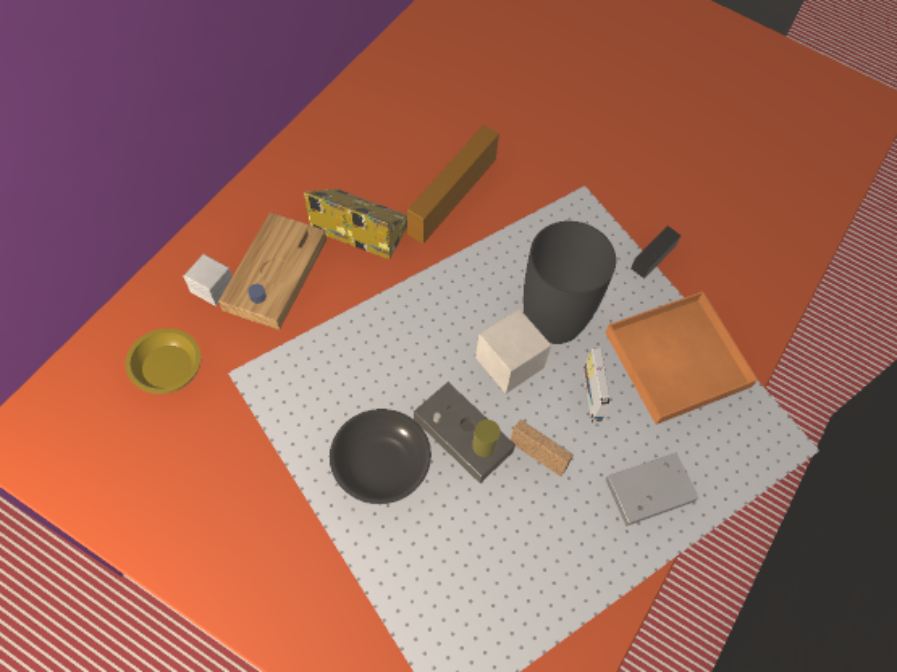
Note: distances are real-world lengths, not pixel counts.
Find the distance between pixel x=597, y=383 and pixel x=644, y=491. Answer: 0.12 meters
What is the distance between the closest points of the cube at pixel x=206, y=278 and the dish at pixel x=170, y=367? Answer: 0.05 meters
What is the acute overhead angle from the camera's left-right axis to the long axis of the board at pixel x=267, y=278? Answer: 70°
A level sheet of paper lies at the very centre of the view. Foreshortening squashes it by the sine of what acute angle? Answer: 61°
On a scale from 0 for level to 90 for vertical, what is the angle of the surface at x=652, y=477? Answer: 0°
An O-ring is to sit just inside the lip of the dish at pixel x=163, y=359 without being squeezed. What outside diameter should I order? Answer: 0.06 meters
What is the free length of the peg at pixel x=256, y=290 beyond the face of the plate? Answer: 0.01 meters
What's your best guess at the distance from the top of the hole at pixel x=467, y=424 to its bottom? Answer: 0.01 meters
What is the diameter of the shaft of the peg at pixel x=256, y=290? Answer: 0.02 meters
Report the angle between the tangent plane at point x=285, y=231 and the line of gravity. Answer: 90°
